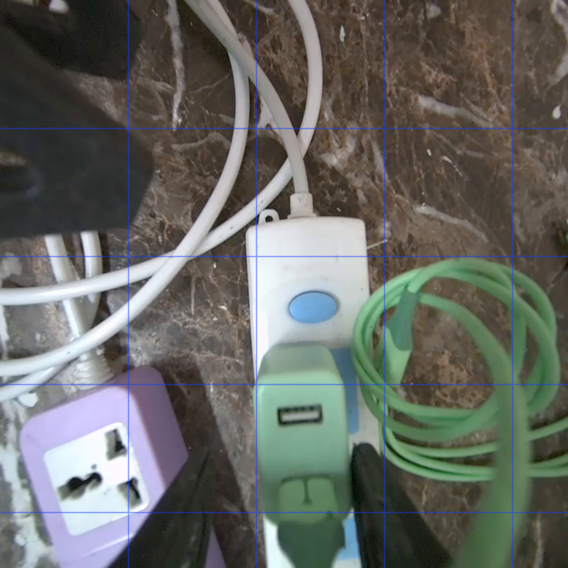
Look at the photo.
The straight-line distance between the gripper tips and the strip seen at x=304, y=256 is 0.071 m.
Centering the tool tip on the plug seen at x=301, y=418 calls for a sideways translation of 0.006 m right.
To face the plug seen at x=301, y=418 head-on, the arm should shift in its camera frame up.
